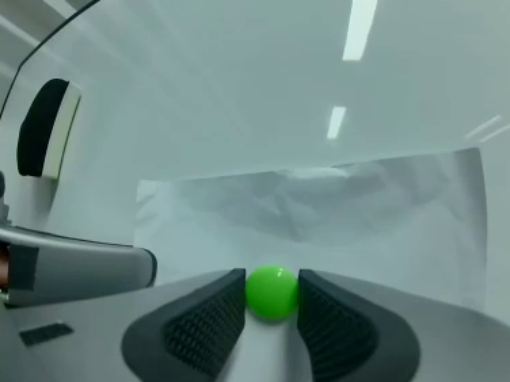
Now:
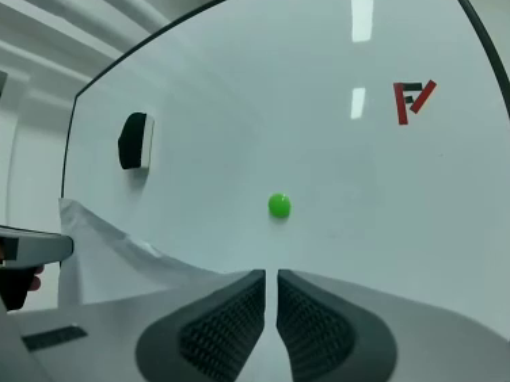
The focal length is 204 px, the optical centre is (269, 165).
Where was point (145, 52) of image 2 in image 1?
[102, 7]
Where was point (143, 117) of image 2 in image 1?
[62, 87]
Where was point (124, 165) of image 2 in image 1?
[21, 170]
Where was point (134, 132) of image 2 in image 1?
[44, 113]
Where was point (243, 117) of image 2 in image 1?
[246, 102]
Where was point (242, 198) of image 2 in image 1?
hidden
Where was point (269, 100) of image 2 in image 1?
[309, 75]
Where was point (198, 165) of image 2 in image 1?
[135, 197]
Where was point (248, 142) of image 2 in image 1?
[255, 162]
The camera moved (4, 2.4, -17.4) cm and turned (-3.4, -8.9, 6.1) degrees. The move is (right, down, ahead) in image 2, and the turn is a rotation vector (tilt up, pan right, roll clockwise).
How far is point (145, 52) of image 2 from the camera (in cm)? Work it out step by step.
Match in image 1: (102, 7)
Lens distortion: too large to triangulate
Estimated depth: about 45.5 cm
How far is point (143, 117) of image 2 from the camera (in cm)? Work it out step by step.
Match in image 1: (62, 87)
Lens distortion: too large to triangulate
Estimated depth: about 36.2 cm
